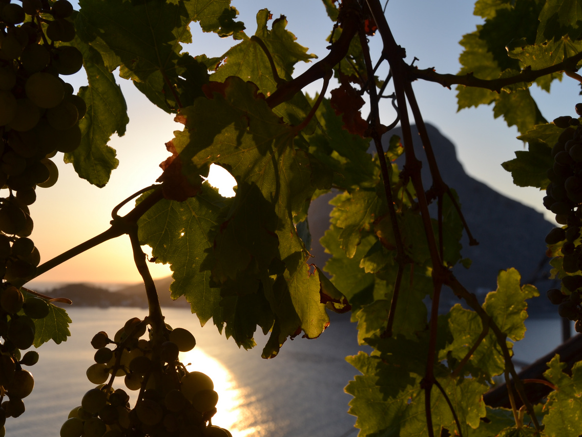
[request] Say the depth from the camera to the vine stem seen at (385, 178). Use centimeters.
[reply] 60.1 centimeters
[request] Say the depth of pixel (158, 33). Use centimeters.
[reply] 59.2 centimeters
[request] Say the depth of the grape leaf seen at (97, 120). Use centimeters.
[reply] 62.2 centimeters
